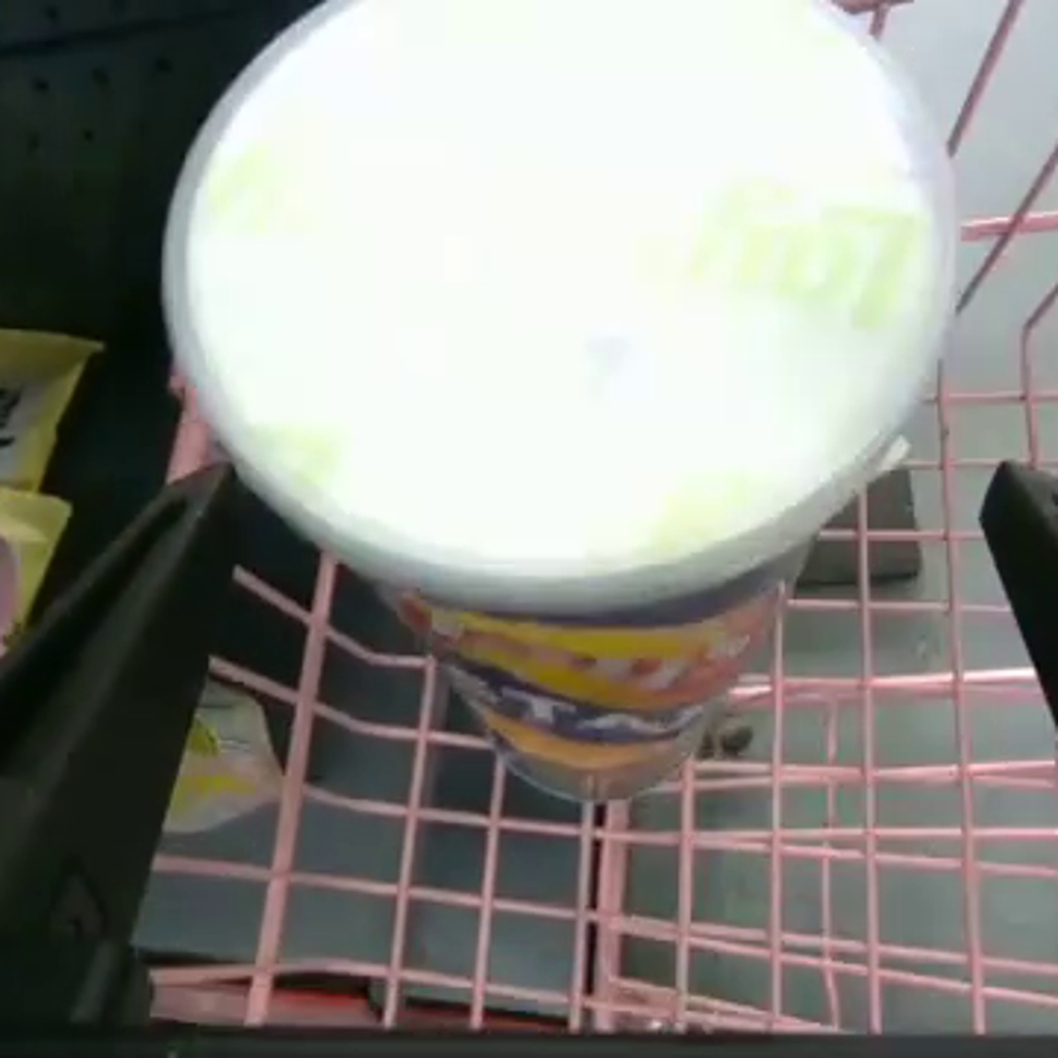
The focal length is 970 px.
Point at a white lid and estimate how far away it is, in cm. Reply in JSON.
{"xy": [559, 239], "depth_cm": 8.9}
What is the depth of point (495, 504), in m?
0.081
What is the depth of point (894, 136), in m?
0.094
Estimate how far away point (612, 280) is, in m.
0.088
